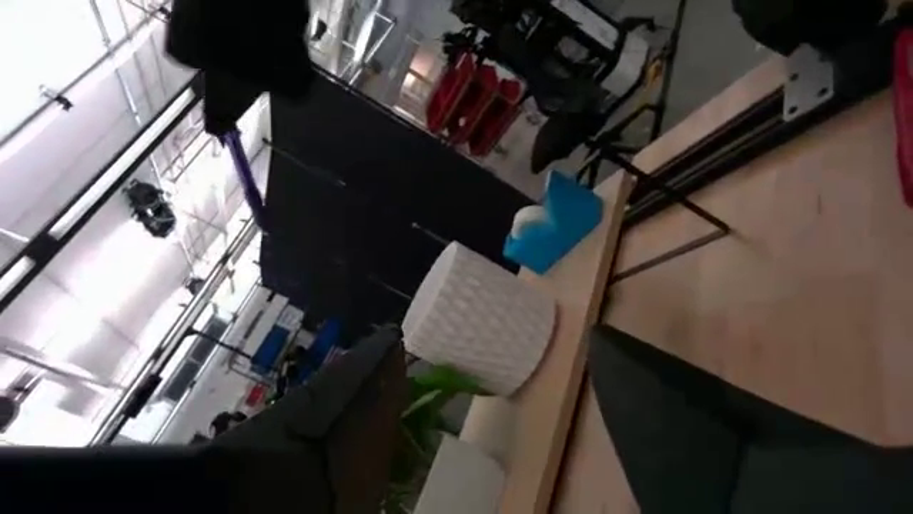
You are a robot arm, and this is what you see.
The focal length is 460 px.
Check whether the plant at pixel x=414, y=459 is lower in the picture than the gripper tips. Yes.
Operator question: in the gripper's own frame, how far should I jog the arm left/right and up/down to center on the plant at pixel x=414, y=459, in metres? The sideways and vertical offset from the gripper's axis to the plant at pixel x=414, y=459 is 0.051 metres left and 0.248 metres down.
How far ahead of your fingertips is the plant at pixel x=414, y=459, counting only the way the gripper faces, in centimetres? Roughly 22.6 centimetres.
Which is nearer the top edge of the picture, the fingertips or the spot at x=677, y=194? The spot at x=677, y=194 is nearer the top of the picture than the fingertips.
